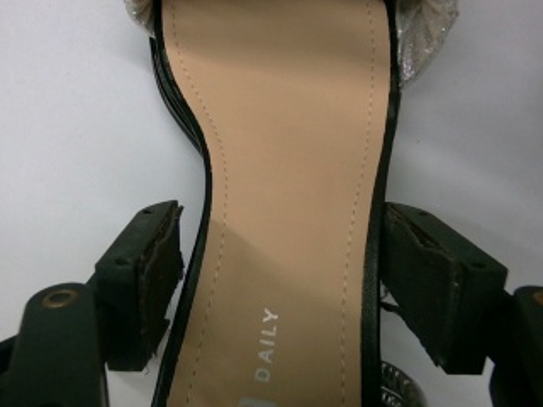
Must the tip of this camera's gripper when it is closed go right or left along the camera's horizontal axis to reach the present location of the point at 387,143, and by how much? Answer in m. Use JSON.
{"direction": "right", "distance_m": 0.030}

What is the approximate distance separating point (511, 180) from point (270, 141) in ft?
0.27

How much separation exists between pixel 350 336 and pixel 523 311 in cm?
3.0

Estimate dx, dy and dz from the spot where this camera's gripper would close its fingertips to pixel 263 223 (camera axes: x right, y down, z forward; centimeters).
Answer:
(-0.3, -0.2, -2.7)

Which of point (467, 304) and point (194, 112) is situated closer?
point (467, 304)

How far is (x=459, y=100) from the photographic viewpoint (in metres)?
0.13

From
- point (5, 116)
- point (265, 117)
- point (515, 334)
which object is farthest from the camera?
point (5, 116)

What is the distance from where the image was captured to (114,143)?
0.14 meters

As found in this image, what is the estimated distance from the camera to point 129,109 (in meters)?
0.14

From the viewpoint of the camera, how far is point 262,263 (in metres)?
0.08

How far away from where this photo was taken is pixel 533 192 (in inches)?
5.05

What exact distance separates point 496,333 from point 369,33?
9.3 centimetres

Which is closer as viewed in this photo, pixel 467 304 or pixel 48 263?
pixel 467 304

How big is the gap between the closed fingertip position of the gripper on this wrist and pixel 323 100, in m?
0.04

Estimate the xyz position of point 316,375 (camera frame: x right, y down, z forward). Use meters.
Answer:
(0.009, 0.034, 0.073)

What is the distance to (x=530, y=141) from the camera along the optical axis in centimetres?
13.0

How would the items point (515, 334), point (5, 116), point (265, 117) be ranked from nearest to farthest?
point (515, 334) < point (265, 117) < point (5, 116)

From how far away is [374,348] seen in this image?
0.08m

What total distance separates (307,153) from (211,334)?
0.192 ft

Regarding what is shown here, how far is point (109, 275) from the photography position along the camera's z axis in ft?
0.22

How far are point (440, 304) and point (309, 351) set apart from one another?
0.03 meters

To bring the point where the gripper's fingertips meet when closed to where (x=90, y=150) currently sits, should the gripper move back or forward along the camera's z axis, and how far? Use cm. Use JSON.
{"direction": "forward", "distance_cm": 2.3}

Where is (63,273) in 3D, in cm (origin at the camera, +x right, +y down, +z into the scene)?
(-7.8, 2.6, 13.2)

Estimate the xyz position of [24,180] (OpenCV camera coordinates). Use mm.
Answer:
(-96, -9, 136)

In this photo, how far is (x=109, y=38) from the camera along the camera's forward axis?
5.48 inches

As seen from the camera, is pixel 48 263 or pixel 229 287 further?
pixel 48 263
